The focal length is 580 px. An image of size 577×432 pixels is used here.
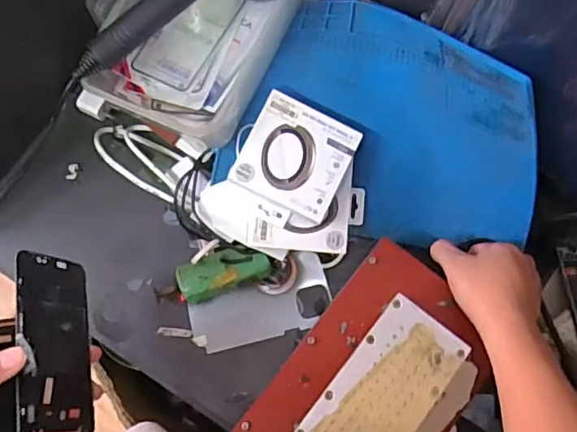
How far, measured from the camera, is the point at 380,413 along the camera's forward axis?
0.496 m

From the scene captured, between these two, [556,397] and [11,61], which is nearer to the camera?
[556,397]

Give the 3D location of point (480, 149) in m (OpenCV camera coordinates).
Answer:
(0.197, -0.068, 0.592)

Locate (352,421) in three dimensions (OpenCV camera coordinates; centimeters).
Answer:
(5.4, 17.6, 49.4)

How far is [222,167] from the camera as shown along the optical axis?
2.028 feet

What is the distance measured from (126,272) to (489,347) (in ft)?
1.305

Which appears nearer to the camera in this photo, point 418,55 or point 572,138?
point 572,138

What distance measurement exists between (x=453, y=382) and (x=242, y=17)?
0.426m

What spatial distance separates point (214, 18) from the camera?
24.73 inches

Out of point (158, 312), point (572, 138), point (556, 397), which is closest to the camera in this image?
point (556, 397)

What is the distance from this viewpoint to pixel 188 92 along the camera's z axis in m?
0.598

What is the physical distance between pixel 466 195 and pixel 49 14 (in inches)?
18.10

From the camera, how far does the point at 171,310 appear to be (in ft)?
2.088

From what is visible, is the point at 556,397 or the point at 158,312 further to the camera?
the point at 158,312

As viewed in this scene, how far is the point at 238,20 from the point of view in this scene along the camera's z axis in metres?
0.624

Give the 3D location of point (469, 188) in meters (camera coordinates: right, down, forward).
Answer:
(0.191, -0.029, 0.610)

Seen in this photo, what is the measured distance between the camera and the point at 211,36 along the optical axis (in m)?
0.621

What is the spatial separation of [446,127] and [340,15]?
0.168 meters

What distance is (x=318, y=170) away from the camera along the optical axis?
59.2 centimetres

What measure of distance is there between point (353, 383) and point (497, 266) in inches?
6.75

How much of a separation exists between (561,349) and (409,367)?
187 millimetres

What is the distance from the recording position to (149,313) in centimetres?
63.4

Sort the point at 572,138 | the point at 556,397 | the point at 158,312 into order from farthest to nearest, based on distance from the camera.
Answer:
the point at 158,312
the point at 572,138
the point at 556,397
